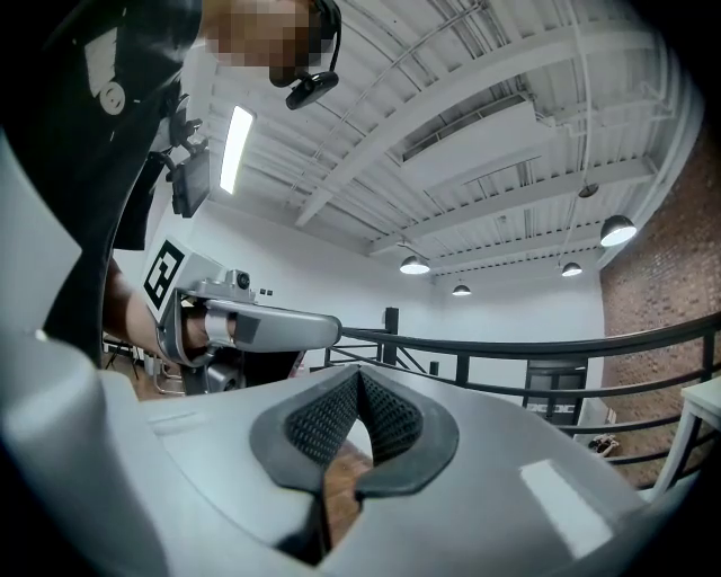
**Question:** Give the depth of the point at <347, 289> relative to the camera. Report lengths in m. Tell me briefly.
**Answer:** 3.78 m from the camera.

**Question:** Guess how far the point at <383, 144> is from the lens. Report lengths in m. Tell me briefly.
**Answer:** The camera is 1.40 m from the point at <383, 144>.

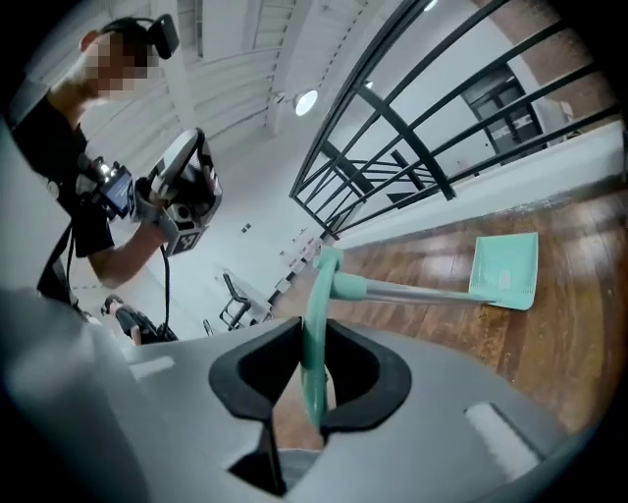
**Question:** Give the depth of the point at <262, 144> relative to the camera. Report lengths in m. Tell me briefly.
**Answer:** 3.12 m from the camera.

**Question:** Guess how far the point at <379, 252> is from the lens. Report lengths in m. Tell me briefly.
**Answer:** The camera is 1.18 m from the point at <379, 252>.

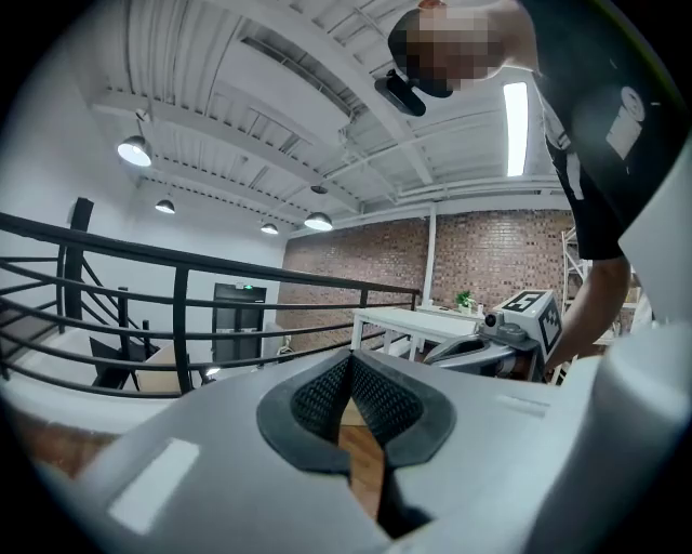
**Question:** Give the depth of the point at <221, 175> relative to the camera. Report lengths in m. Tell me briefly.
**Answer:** 2.97 m from the camera.

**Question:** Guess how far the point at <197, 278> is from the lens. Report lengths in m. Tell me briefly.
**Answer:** The camera is 4.08 m from the point at <197, 278>.

